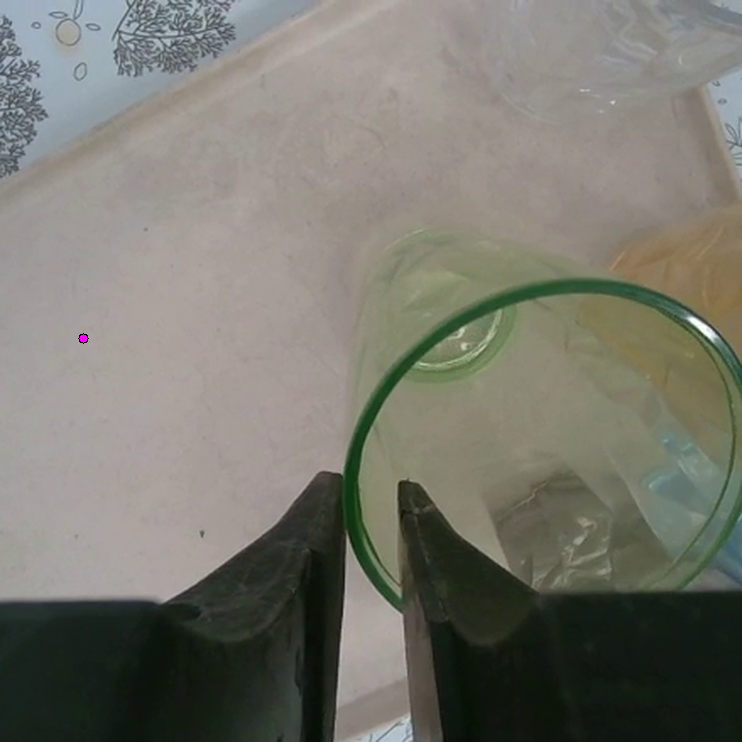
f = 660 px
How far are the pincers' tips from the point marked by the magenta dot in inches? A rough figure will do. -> Around 7 in.
